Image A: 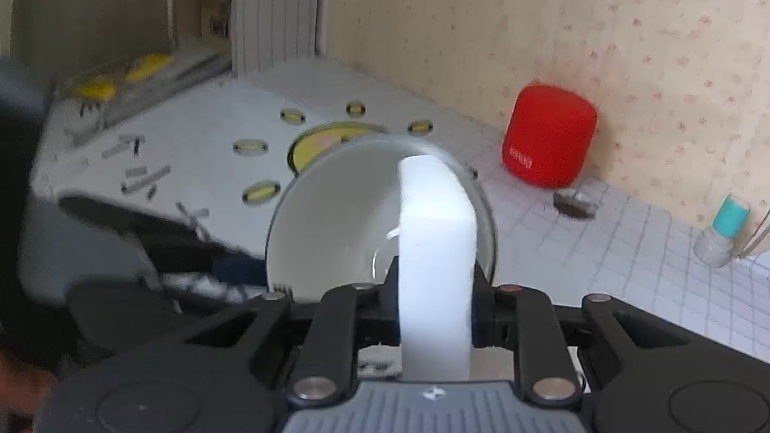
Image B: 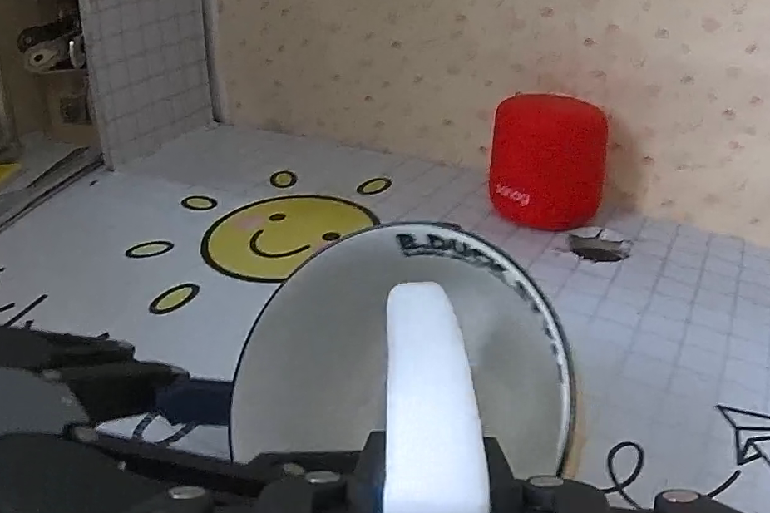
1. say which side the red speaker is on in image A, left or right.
Right.
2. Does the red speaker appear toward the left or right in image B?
Right.
